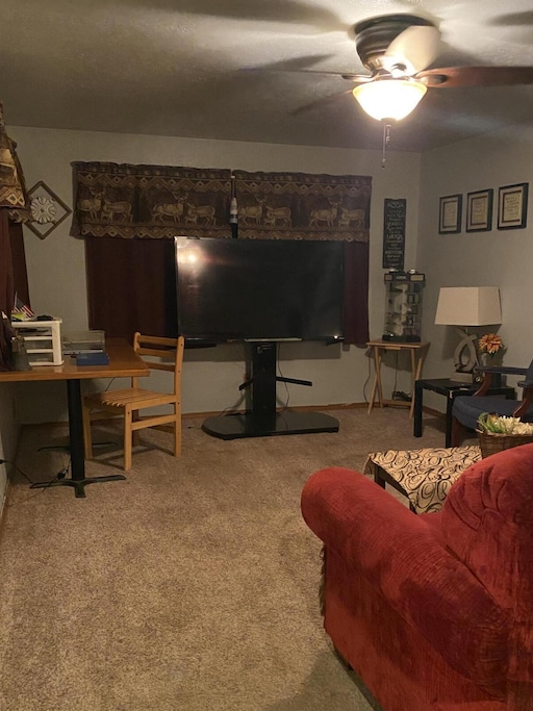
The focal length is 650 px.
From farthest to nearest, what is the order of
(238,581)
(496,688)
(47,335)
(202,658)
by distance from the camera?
(47,335) → (238,581) → (202,658) → (496,688)

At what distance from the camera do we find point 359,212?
579 cm

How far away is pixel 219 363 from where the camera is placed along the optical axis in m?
5.71

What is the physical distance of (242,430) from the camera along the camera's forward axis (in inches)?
199

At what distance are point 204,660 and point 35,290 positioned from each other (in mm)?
3772

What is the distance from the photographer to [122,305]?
5.35m

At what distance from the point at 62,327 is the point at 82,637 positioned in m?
3.39

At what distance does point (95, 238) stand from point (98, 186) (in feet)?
1.32

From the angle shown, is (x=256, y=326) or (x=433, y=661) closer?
(x=433, y=661)

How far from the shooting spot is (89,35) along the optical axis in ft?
9.80

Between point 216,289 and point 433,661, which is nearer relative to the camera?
point 433,661

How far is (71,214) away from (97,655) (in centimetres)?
380

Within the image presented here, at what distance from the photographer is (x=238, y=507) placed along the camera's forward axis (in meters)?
3.57

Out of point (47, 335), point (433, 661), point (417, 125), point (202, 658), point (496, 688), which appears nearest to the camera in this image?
point (496, 688)

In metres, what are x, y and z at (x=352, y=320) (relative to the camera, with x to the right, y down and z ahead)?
(0.79, -0.32, 5.93)

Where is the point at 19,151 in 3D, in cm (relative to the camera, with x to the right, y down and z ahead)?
(-188, -155, 502)

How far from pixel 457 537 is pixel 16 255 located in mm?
4358

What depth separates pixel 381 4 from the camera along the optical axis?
2.64 meters

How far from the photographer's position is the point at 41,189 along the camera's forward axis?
5.08 meters

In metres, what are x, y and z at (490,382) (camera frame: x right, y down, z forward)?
(1.60, 0.20, 4.58)

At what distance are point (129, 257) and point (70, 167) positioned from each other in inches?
32.0

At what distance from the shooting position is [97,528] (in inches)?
129

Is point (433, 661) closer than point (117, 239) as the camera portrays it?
Yes
